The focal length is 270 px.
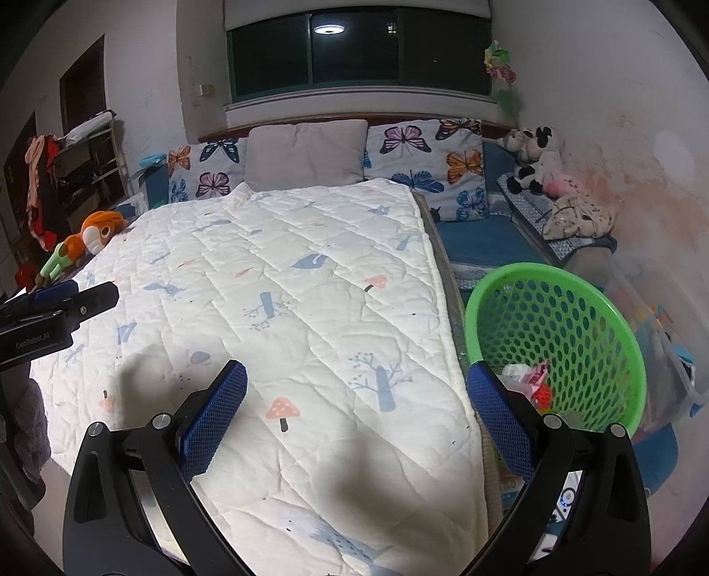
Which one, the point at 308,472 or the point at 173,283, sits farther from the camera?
the point at 173,283

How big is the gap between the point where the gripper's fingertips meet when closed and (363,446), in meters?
0.09

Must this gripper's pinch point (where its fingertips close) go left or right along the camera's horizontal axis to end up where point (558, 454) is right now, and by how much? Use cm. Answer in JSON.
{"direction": "right", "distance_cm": 5.1}

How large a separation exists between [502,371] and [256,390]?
0.41 meters

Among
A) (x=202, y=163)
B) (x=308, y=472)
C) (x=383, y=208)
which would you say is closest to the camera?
(x=308, y=472)

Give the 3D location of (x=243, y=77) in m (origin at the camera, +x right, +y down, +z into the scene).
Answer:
(-0.898, -1.662, 1.571)

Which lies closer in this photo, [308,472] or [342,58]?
[308,472]

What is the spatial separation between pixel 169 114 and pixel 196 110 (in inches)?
7.85

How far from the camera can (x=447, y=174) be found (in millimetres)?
1072

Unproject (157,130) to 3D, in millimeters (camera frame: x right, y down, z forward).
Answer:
(-1286, -1008, 1195)

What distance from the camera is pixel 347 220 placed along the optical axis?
1.520 ft

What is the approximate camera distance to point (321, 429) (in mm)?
186

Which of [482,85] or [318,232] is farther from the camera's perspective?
[482,85]

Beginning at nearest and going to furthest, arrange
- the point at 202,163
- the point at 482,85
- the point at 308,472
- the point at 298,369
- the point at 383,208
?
the point at 308,472, the point at 298,369, the point at 383,208, the point at 202,163, the point at 482,85

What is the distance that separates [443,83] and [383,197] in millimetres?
1744

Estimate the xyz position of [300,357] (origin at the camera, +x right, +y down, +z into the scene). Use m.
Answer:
(-0.051, 0.066, 0.242)

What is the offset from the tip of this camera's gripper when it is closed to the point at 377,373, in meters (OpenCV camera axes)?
(0.017, 0.038, 0.095)

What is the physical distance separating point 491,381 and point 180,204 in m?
0.82

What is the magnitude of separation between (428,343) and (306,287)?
155mm

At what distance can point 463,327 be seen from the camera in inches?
10.56

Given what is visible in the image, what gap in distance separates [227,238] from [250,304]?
20.3 centimetres

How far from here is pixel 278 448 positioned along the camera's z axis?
0.17 meters

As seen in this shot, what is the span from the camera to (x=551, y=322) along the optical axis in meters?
0.34

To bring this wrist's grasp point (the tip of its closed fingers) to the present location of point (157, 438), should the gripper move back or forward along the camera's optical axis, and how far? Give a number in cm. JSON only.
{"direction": "back", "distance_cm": 7.7}

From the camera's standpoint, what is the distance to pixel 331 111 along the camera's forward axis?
5.405ft

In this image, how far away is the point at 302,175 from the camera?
3.654 feet

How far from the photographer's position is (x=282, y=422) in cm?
19.0
